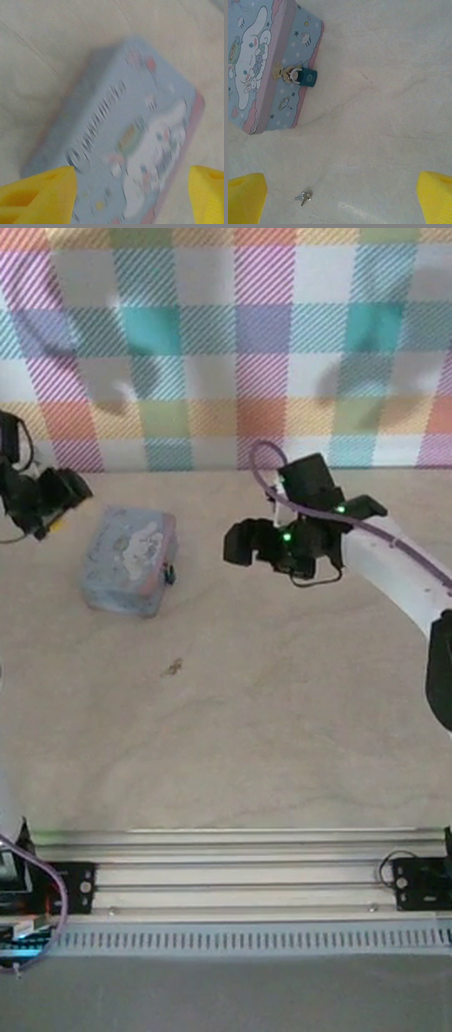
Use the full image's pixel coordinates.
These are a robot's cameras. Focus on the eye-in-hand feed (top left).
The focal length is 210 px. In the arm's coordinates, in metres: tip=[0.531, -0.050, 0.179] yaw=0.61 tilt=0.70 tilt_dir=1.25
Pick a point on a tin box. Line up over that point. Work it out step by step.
Tin box: at (139, 124)
Spot straight below the gripper: (73, 139)
Error right in the picture ≈ 0.060 m
Error up in the picture ≈ 0.006 m
Picture right, in the arm's axes = (cos(yaw), sin(yaw)) = (cos(0.61), sin(0.61)) = (0.820, 0.573)
Picture up, in the arm's axes = (-sin(yaw), cos(yaw)) = (-0.573, 0.820)
Move = error right × picture right + error up × picture up = 0.060 × (0.820, 0.573) + 0.006 × (-0.573, 0.820) = (0.046, 0.039) m
Goal = tip + move = (0.531, -0.050) + (0.046, 0.039) = (0.577, -0.011) m
Distance to move = √(0.046² + 0.039²) = 0.060 m
Lined up before the move (within 0.02 m)? 0.060 ≥ 0.02, so no
